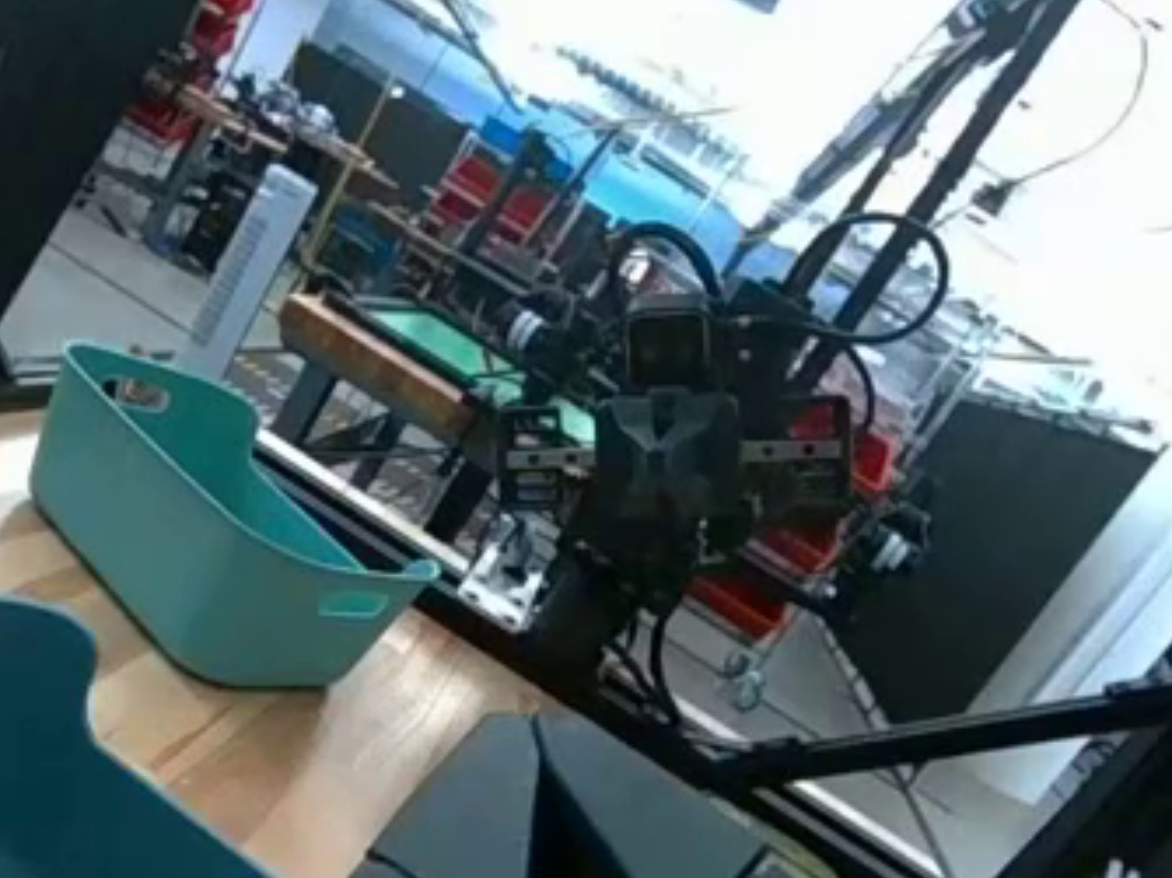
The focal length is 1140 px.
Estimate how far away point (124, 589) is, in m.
0.526
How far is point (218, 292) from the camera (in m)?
3.547
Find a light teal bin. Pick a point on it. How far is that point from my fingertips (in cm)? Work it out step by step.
Where the fingertips would meet: at (542, 767), depth ≈ 11.0 cm
Light teal bin: at (239, 582), depth ≈ 48.7 cm
Forward = object depth − fingertip depth = 48.7 − 11.0 = 37.7 cm
Right of the fingertips ≈ -9.5 cm
Down from the fingertips ≈ -1.3 cm
Total distance = √(forward² + right² + down²) = √(37.7² + (-9.5)² + (-1.3)²) = 38.9 cm
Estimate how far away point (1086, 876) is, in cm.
72.1
